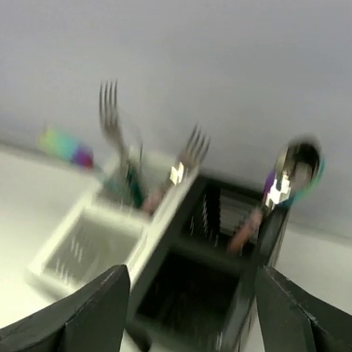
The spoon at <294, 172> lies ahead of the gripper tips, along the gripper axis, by 0.179 m.
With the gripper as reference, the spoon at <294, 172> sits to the right.
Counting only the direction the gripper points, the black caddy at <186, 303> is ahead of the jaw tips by 0.131 m.
